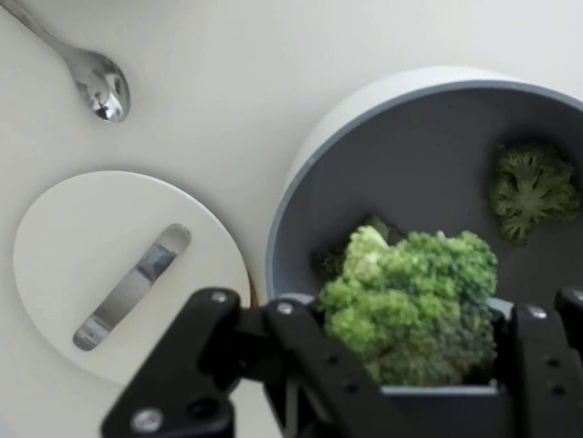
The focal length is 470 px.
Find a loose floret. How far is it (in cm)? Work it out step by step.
Pixel: (533, 193)
Edges: (516, 145), (544, 222)
Apparent span = √((544 - 516)² + (222 - 145)²) = 82 px
Real span ≈ 5.8 cm
Depth = focal length × real span / apparent span = 470 × 5.8 / 82 = 33.2 cm
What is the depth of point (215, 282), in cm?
38.0
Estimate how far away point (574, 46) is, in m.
0.301
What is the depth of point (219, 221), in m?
0.373
